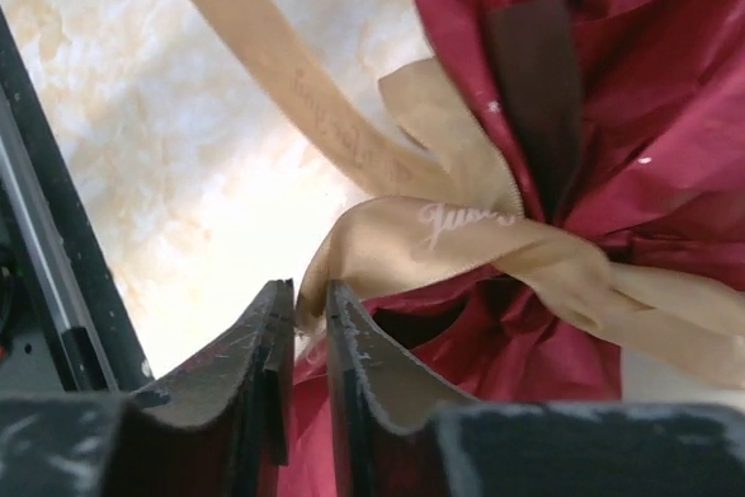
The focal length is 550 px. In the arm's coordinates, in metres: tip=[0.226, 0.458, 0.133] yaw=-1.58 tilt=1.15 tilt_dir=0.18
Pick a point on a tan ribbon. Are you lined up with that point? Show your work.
Tan ribbon: pixel (442, 225)
Where the gripper would land if lowered straight down: (306, 291)
Offset right in the picture ≈ 0.036 m
Offset up in the picture ≈ 0.016 m
Picture right, in the arm's axes = (cos(yaw), sin(yaw)) = (cos(-1.58), sin(-1.58)) = (-0.009, -1.000)
Picture up, in the arm's axes = (-sin(yaw), cos(yaw)) = (1.000, -0.009)
Move = offset right × picture right + offset up × picture up = 0.036 × (-0.009, -1.000) + 0.016 × (1.000, -0.009) = (0.016, -0.036) m
New position = tip + move = (0.226, 0.458) + (0.016, -0.036) = (0.242, 0.422) m
Distance to move = √(0.016² + (-0.036)²) = 0.039 m
Lined up (within 0.02 m)? 0.039 ≥ 0.02, so no
